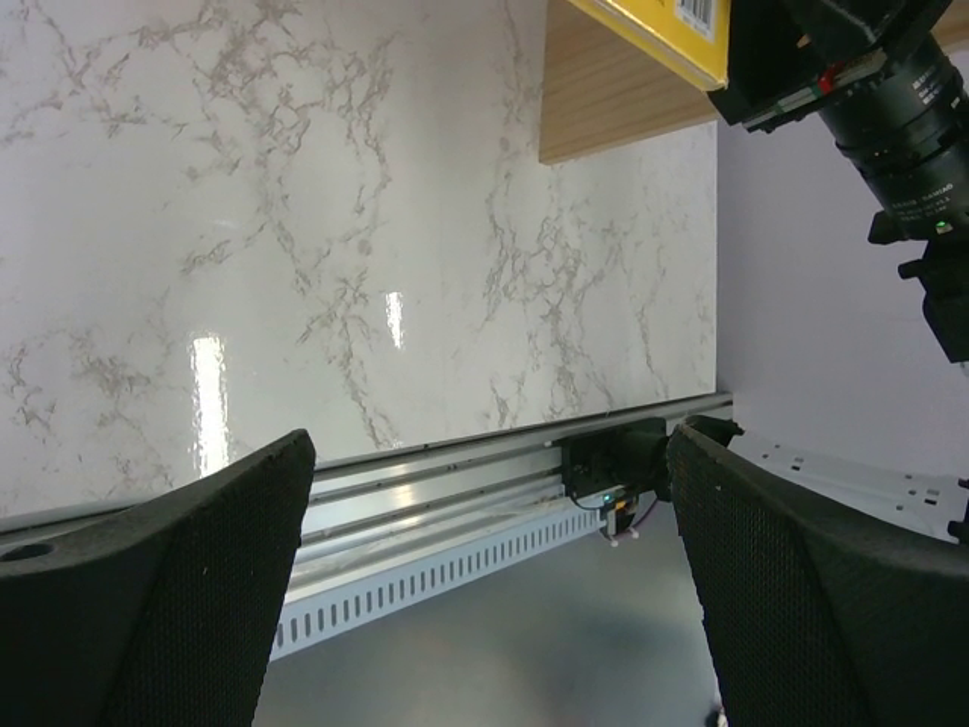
The gripper must shift which way to line up with the yellow book, left or right? Answer: Right
What's the forward offset of the yellow book from the fingertips along the tool axis? Answer: Approximately 20.1 cm
